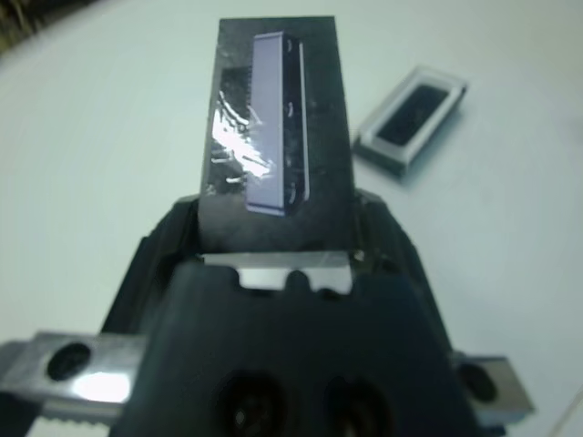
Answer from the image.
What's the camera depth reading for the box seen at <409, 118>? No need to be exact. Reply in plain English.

22 cm, roughly.

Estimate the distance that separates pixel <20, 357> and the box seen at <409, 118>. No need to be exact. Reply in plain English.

It's about 25 cm.

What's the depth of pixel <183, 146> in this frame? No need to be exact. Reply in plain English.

26 cm from the camera.

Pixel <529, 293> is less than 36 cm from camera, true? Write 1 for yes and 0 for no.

1

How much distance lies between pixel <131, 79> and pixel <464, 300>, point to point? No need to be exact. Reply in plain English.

About 40 cm, straight-line.

